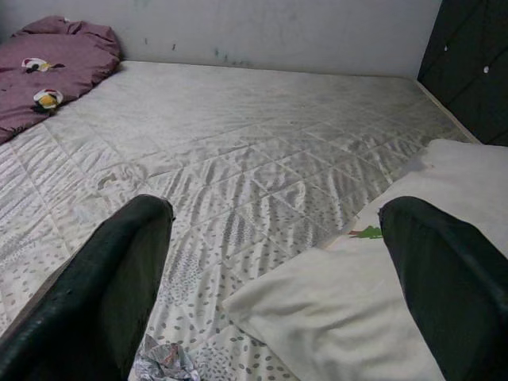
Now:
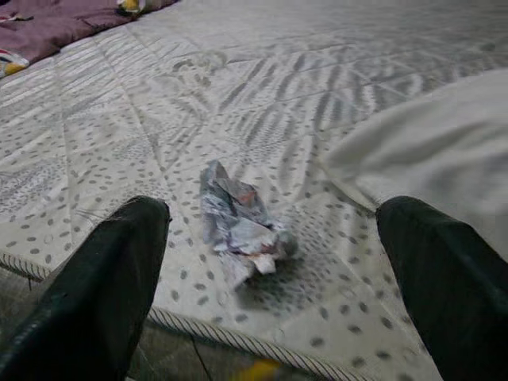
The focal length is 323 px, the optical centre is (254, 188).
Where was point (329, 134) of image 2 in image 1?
[233, 260]
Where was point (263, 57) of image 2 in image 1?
[179, 167]
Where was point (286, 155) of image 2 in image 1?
[201, 289]
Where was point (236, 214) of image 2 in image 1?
[163, 374]
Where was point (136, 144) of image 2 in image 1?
hidden
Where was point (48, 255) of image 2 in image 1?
out of view
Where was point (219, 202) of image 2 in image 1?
[149, 365]
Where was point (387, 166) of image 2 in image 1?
[267, 315]
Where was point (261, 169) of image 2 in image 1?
[181, 308]
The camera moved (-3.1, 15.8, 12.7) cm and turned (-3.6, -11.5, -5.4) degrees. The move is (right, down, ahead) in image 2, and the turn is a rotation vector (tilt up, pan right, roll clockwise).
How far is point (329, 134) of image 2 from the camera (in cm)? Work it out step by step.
Same point in image 1: (233, 260)
Lens distortion: small
With the camera's turn undone = (233, 260) rotated by (3.6, 11.5, 5.4) degrees = (292, 240)
Shift in y = 240 - 134 = 106 px
Pixels from centre = 240 - 188 = 52 px
Depth = (focal length × move down - pixels from centre × move ahead) / shift = (323 × 15.8 - 52 × 12.7) / 106 = (5103.4 - 660.4) / 106 = 4443 / 106 = 41.9 cm
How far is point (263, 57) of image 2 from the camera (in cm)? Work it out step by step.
Same point in image 1: (179, 167)
Lens distortion: small
With the camera's turn undone = (179, 167) rotated by (3.6, 11.5, 5.4) degrees = (248, 143)
Shift in y = 143 - 57 = 86 px
Pixels from centre = 143 - 188 = -45 px
Depth = (focal length × move down - pixels from centre × move ahead) / shift = (323 × 15.8 - (-45) × 12.7) / 86 = (5103.4 - (-571.5)) / 86 = 5674.9 / 86 = 66.0 cm
